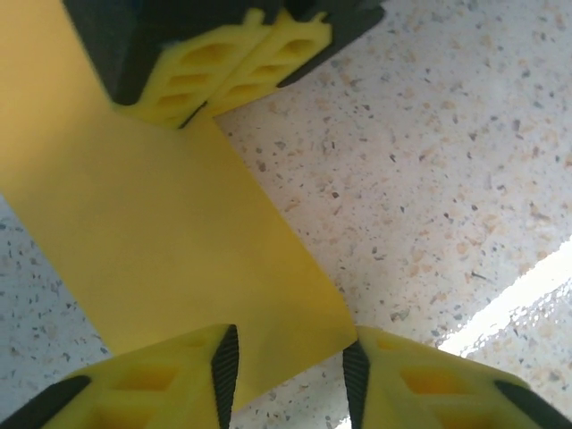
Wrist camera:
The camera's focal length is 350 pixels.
How big is the depth gap between the point at (x=20, y=249) and the point at (x=216, y=54), in cm? Leave out the unit.
Answer: 6.9
How big is the depth gap between the point at (x=462, y=334) and the point at (x=485, y=413), in cm? Leave out the unit.
Answer: 5.2
Estimate the distance between the camera and the speckled tabletop at (x=429, y=179). I need it in cm. Leave out the unit.
Answer: 11.1
Depth to the point at (x=415, y=87), please. I need it in cm. Leave out the unit.
Answer: 11.2
How far from the speckled tabletop at (x=429, y=179) is the point at (x=154, y=139), in cm? Leave out the unit.
Answer: 9.7
Tell me the distance between the camera and the point at (x=154, y=139). I need it in cm. Leave out the unit.
Answer: 12.7
Tell me how far into the scene the point at (x=327, y=182) sits, measured from the camera. I need it in cm. Leave out the unit.
Answer: 11.7
Distance between the point at (x=462, y=334) and the point at (x=216, y=54) please
I need it in cm. Leave out the unit.
Answer: 10.6
